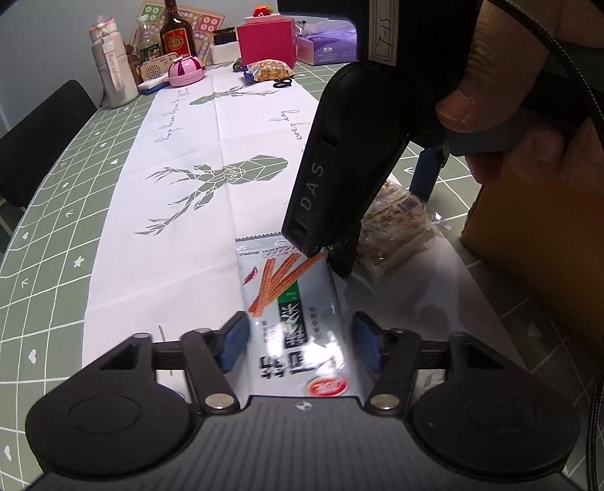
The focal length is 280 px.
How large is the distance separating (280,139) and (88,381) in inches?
12.14

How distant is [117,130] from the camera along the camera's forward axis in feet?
1.340

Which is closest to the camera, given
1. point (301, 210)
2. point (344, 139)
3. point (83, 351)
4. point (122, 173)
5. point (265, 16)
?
point (344, 139)

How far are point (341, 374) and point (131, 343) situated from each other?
0.110 m

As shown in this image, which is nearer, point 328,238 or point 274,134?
point 328,238

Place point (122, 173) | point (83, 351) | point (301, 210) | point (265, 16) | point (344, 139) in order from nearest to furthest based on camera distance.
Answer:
point (344, 139) → point (301, 210) → point (83, 351) → point (122, 173) → point (265, 16)

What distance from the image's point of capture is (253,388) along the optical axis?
0.144m

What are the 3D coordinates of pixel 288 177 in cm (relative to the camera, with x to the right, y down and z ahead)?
(-1.4, -7.2, 26.1)

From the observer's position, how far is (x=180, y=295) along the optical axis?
185 mm

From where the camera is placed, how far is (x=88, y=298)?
18.5 cm

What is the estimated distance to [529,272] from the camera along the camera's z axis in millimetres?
156

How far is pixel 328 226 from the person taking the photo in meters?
0.123

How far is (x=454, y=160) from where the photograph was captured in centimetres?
27.8

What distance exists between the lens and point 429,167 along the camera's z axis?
0.624 feet

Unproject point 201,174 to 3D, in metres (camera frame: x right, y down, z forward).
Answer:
(-0.107, -0.083, 0.276)

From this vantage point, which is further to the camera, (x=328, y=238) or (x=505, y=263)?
(x=505, y=263)

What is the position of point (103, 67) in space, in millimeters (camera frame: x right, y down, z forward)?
(-464, -431, 420)

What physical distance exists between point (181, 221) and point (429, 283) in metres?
0.207

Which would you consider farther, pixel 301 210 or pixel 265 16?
pixel 265 16

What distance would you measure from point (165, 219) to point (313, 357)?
0.179 m

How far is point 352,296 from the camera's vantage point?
6.99 inches

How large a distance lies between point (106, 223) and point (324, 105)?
0.865 ft

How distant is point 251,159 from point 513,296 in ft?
0.914
